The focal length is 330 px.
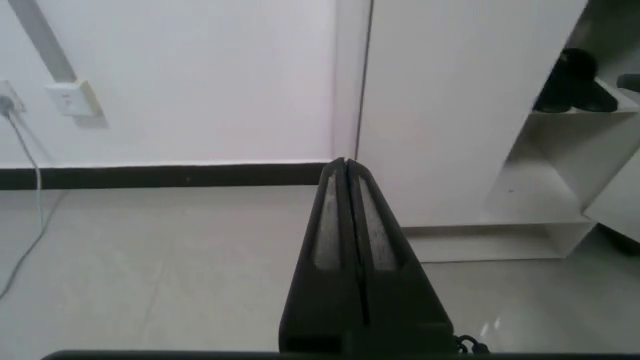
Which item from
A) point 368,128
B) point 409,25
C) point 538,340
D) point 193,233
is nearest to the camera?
point 409,25

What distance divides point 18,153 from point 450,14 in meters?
1.02

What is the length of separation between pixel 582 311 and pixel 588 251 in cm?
18.1

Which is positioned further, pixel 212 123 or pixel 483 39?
pixel 212 123

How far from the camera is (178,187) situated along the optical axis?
0.91 metres

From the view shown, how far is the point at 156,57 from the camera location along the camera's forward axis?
0.70 m

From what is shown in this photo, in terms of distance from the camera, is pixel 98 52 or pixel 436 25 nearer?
pixel 436 25

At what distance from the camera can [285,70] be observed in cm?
72.3

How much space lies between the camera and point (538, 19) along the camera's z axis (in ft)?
1.33

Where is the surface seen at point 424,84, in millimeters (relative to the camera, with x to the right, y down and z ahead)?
(153, -139, 454)

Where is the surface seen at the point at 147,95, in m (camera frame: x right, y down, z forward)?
(-0.385, -0.202, 0.747)

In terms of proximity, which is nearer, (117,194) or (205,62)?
(205,62)

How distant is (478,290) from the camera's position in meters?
0.73

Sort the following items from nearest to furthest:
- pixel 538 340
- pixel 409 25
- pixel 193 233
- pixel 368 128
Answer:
pixel 409 25 → pixel 368 128 → pixel 538 340 → pixel 193 233

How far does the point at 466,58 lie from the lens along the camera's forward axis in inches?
17.06

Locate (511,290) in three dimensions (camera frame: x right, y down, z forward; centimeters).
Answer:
(44.5, 24.2, 73.0)

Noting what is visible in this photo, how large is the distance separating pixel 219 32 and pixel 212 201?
1.387 ft

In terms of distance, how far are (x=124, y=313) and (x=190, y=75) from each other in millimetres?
526

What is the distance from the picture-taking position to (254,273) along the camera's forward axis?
74.2 cm

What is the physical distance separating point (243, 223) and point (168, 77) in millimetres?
382

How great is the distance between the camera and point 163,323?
66.2 centimetres

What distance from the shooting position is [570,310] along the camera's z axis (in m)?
0.70

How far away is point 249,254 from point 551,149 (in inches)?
30.14
